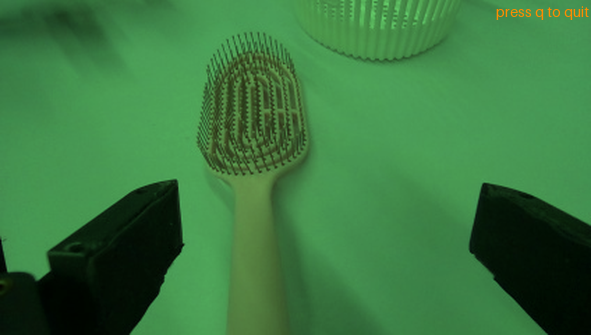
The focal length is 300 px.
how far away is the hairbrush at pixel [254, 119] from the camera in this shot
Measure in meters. 0.212
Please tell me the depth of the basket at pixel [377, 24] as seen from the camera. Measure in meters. 0.221
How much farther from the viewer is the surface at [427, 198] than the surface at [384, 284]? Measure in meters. 0.025
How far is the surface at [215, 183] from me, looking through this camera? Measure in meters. 0.200
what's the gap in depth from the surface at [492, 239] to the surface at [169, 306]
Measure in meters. 0.077
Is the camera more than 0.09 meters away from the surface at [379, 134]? Yes
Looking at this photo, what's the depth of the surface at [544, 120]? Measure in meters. 0.205
